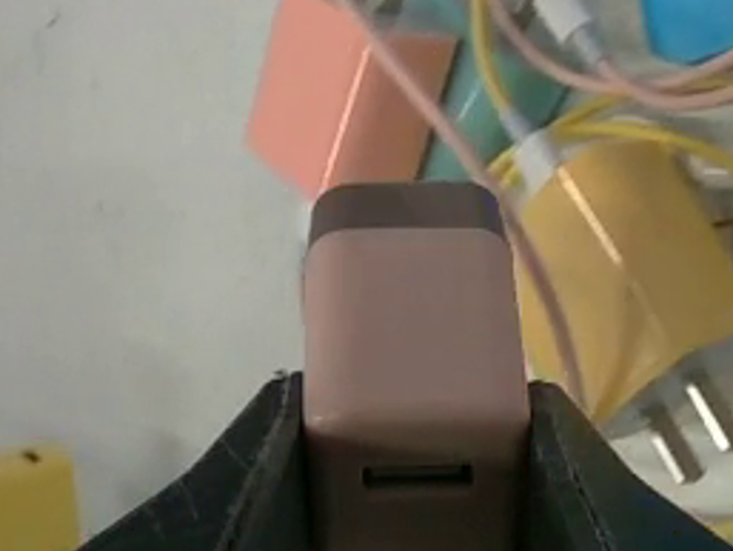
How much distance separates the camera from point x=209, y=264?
~39.5 centimeters
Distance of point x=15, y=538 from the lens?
~36.7 centimeters
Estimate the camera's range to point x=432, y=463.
~12.6 centimeters
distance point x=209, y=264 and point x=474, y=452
~27.9 centimeters
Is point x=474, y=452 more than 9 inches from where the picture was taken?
no
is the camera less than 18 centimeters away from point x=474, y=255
yes
